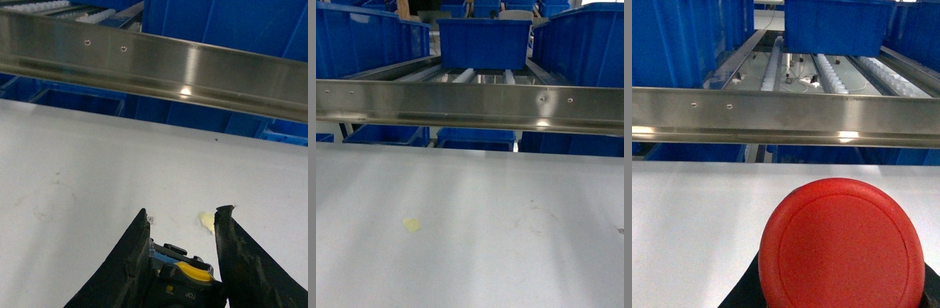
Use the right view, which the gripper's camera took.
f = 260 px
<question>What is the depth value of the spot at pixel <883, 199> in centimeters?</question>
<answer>6.6</answer>
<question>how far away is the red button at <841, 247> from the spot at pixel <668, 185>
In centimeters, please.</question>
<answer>50.2</answer>
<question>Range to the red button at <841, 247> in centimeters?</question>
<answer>6.4</answer>
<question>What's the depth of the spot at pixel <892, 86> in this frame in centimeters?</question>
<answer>60.1</answer>
